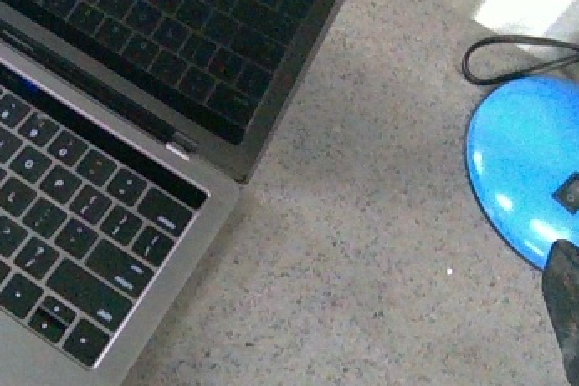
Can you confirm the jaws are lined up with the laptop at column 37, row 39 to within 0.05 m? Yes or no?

no

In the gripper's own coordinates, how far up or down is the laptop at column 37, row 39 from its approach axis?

0.071 m down

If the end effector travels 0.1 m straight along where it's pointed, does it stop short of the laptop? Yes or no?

yes

